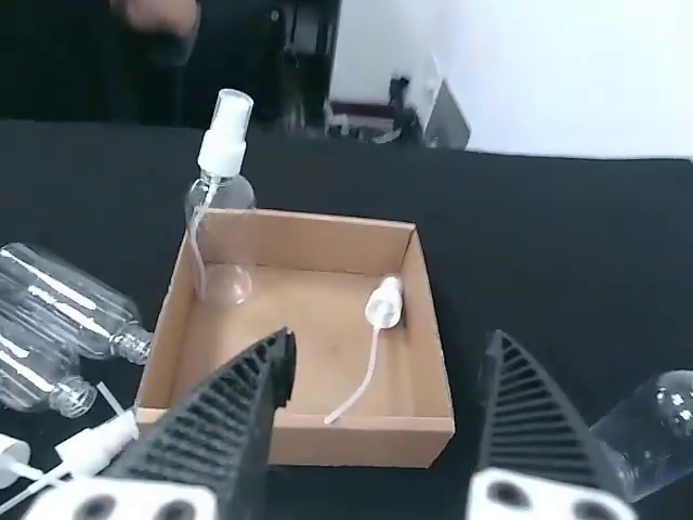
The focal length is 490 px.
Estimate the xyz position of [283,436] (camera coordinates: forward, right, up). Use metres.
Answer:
(0.237, -0.028, -0.088)

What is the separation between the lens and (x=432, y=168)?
0.435 metres

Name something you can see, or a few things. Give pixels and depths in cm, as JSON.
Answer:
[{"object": "cardboard box", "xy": [357, 440], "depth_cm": 24.4}]

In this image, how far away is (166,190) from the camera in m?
0.383

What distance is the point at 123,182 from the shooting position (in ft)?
1.259

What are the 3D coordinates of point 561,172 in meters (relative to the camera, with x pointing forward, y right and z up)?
(0.448, 0.200, 0.073)

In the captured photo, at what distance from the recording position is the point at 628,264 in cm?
38.3

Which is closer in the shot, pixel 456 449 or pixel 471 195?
pixel 456 449

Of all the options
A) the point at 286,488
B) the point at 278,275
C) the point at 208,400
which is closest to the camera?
the point at 208,400

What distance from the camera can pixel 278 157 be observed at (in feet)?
1.391

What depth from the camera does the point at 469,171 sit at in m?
0.438

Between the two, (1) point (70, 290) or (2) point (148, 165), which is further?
(2) point (148, 165)

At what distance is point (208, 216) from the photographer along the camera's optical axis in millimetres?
288

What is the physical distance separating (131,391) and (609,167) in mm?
437

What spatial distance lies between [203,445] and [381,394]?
21.8 cm

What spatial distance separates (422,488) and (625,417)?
0.108 m

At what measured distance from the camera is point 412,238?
33.0 cm

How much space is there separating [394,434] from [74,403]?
17.1 cm
